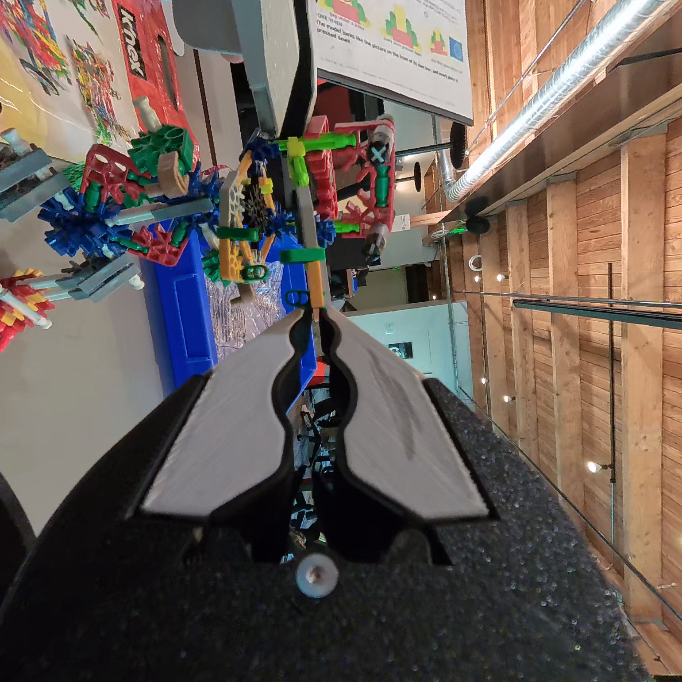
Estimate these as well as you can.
Is point [561, 196] nearer the camera than point [416, 417] is?
no
From the camera's point of view, which is nearer: point [24, 401] or point [634, 157]?
point [24, 401]
Please report the distance between the lens and point [616, 223]. In meters, please. Just the number.
3.75
Which one is more in the foreground, point [290, 447] or point [608, 420]?
point [290, 447]
